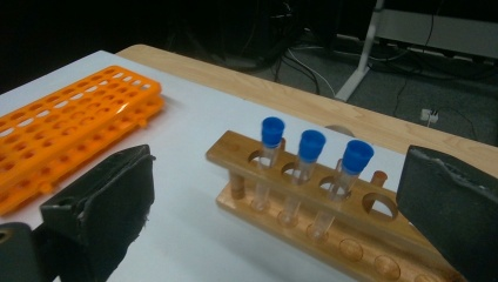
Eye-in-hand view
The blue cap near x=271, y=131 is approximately 0.014 m in width.
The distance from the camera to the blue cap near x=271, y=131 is 0.175 m.
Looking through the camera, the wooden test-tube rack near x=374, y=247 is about 0.222 m away.
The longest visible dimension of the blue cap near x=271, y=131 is 0.022 m.
